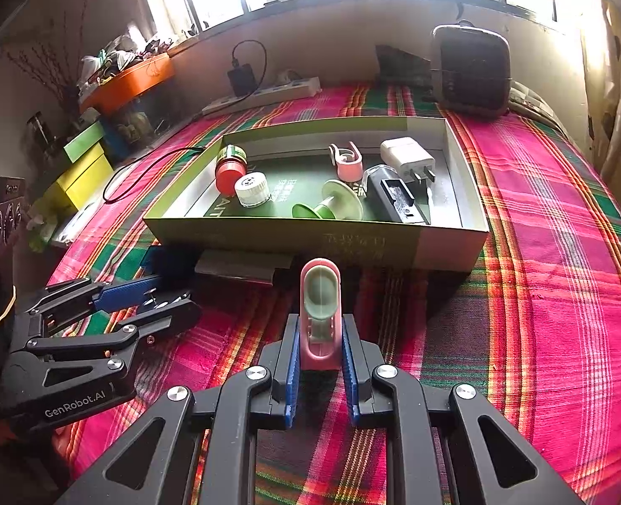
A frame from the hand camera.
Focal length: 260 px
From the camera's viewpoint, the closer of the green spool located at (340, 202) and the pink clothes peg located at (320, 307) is the pink clothes peg.
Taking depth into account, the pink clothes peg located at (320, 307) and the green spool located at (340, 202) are 7.3 centimeters apart.
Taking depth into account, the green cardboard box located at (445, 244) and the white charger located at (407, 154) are 9.8 centimeters apart.
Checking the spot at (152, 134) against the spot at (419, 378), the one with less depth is the spot at (419, 378).
